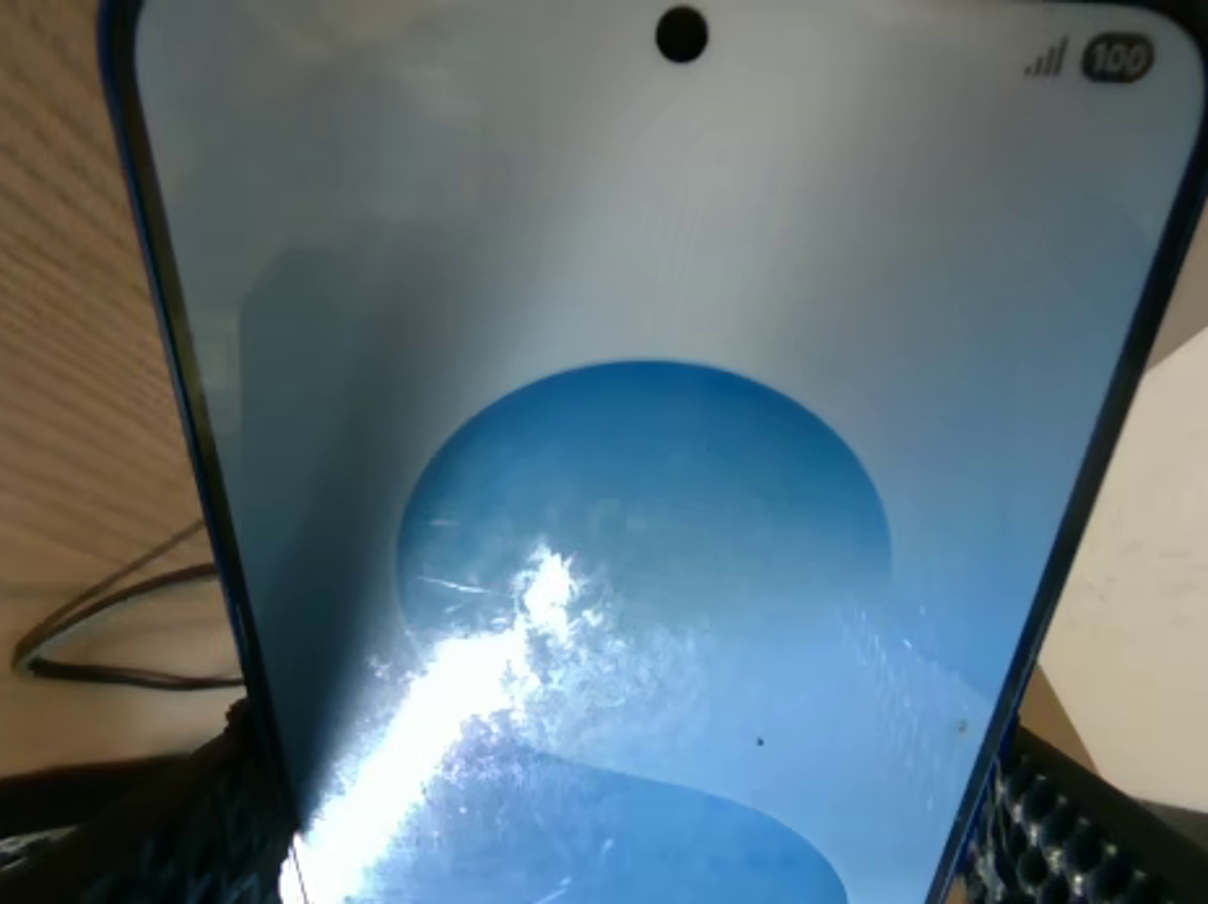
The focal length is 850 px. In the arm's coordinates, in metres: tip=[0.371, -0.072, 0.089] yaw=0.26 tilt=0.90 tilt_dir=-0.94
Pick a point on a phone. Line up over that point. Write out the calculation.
Phone: at (663, 287)
Spot straight below the gripper: (623, 767)
Gap right in the picture ≈ 0.018 m
Gap up in the picture ≈ 0.042 m
Picture right, in the arm's axes = (cos(yaw), sin(yaw)) = (cos(0.26), sin(0.26)) = (0.966, 0.257)
Picture up, in the arm's axes = (-sin(yaw), cos(yaw)) = (-0.257, 0.966)
Move = gap right × picture right + gap up × picture up = 0.018 × (0.966, 0.257) + 0.042 × (-0.257, 0.966) = (0.007, 0.045) m
Goal = tip + move = (0.371, -0.072) + (0.007, 0.045) = (0.378, -0.027) m
Distance to move = √(0.007² + 0.045²) = 0.046 m
Lined up already (within 0.02 m)? 0.046 ≥ 0.02, so no
